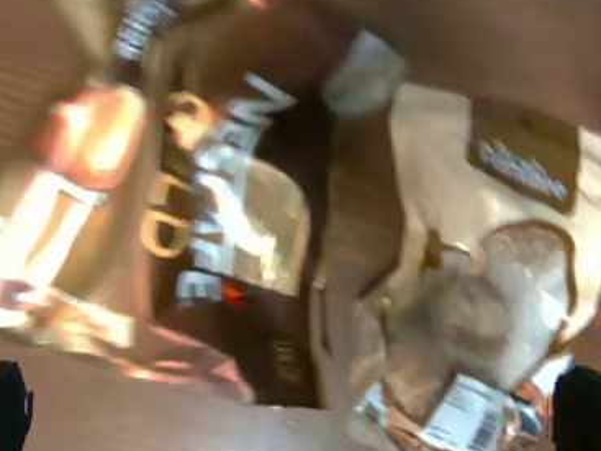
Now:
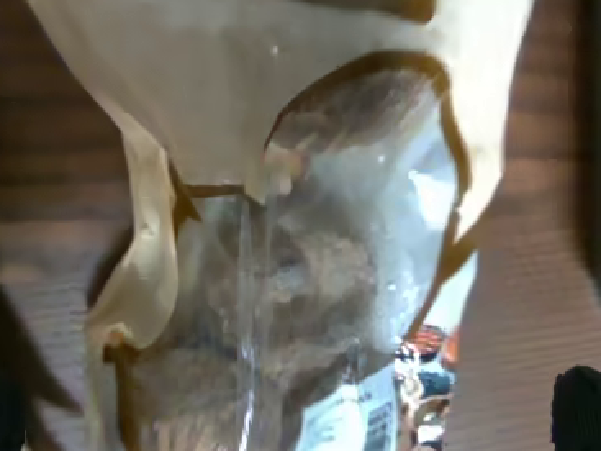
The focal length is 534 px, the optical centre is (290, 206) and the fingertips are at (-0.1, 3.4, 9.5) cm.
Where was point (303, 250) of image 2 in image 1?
[478, 304]
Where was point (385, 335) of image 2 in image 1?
[506, 374]
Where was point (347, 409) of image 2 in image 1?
[477, 398]
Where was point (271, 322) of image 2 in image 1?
[453, 334]
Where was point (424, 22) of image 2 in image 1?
[568, 217]
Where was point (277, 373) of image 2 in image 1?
[450, 355]
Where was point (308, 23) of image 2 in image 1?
[512, 198]
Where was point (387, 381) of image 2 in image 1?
[501, 401]
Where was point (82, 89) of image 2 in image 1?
[397, 196]
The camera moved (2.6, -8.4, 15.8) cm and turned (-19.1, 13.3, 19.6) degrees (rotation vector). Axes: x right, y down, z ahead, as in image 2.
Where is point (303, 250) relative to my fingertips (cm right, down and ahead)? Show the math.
In image 1: (478, 304)
Lens distortion: small
Without the rotation = (478, 304) rotated by (19.1, -13.3, -19.6) degrees = (340, 81)
Shift in y = 81 - 250 = -169 px
Pixels from centre = 81 - 206 = -125 px
Depth = (focal length · move down - pixels from centre · move ahead) / shift = (534 · (-8.4) - (-125) · 15.8) / (-169) = (-4485.6 - (-1975)) / (-169) = -2510.6 / (-169) = 14.9 cm
Right of the camera = (x - centre x) · depth / focal length = (303 - 290) · 14.9 / 534 = 0.4 cm
Down from the camera = (y - centre y) · depth / focal length = (250 - 206) · 14.9 / 534 = 1.2 cm
From the fingertips = (right, down, depth) - fingertips = (0.4, 1.2, 14.9) - (-0.1, 3.4, 9.5) = (0.5, -2.2, 5.4) cm
Between the fingers? no
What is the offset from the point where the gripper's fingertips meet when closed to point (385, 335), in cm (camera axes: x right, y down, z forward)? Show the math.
In image 1: (506, 374)
Lens distortion: small
Without the rotation = (506, 374) rotated by (19.1, -13.3, -19.6) degrees = (380, 135)
Shift in y = 135 - 335 = -200 px
Pixels from centre = 135 - 206 = -71 px
Depth = (focal length · move down - pixels from centre · move ahead) / shift = (534 · (-8.4) - (-71) · 15.8) / (-200) = (-4485.6 - (-1121.8)) / (-200) = -3363.8 / (-200) = 16.8 cm
Right of the camera = (x - centre x) · depth / focal length = (385 - 290) · 16.8 / 534 = 3.0 cm
Down from the camera = (y - centre y) · depth / focal length = (335 - 206) · 16.8 / 534 = 4.1 cm
From the fingertips = (right, down, depth) - fingertips = (3.0, 4.1, 16.8) - (-0.1, 3.4, 9.5) = (3.1, 0.7, 7.3) cm
Between the fingers? no
